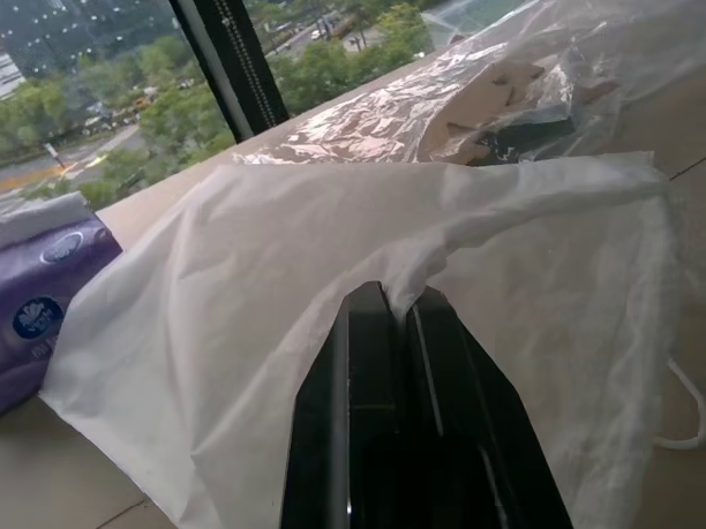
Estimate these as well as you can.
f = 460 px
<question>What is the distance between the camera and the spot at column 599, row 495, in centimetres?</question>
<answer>9 centimetres</answer>
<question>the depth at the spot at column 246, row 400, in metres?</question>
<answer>0.12 metres</answer>
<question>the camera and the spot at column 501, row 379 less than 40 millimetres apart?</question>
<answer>Nope</answer>
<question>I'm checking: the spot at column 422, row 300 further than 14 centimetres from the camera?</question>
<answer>Nope</answer>
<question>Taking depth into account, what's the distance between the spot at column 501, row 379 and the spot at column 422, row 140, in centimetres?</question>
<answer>30 centimetres</answer>
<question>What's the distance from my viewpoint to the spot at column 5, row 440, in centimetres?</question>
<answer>27 centimetres</answer>
